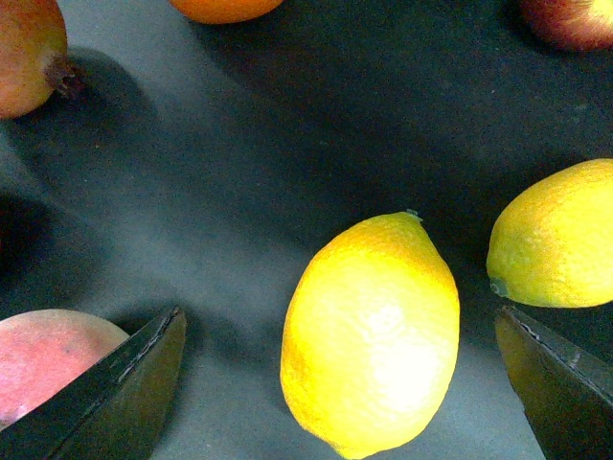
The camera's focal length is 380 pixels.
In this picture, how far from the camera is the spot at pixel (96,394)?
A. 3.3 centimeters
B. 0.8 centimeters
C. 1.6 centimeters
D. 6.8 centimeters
D
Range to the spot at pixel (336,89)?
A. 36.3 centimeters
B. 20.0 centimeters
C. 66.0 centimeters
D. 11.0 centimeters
B
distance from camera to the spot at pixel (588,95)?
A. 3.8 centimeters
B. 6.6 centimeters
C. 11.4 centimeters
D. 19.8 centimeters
D
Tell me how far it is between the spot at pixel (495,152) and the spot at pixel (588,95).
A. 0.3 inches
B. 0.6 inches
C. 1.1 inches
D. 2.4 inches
D
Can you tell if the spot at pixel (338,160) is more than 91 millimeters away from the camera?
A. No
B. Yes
B
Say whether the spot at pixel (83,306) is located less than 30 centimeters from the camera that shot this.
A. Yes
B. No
A
